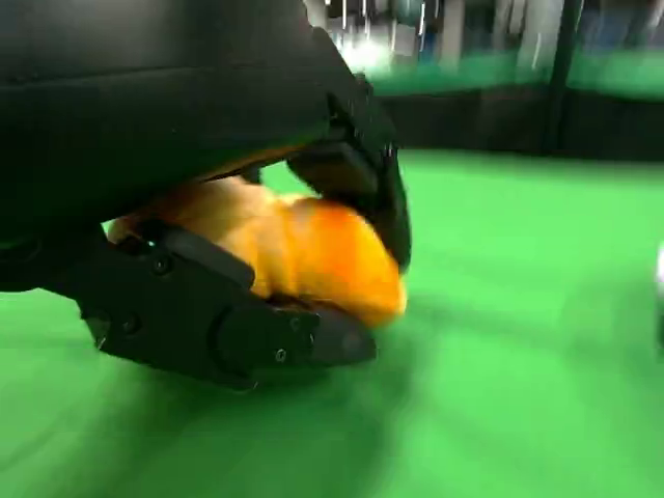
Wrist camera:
Can you estimate how far point (645, 316) is from point (522, 451), in inches? About 3.8 inches
Can you estimate how far point (588, 362) is from point (603, 221), in inches? About 6.5 inches
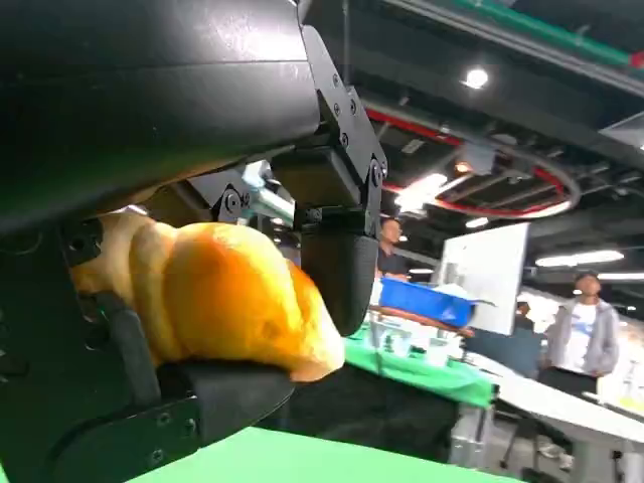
Can you estimate how far point (547, 278) is from point (470, 450), in inches? About 204.2 inches
Can you estimate how far point (451, 123) is from point (530, 143), in inches? About 33.1 inches
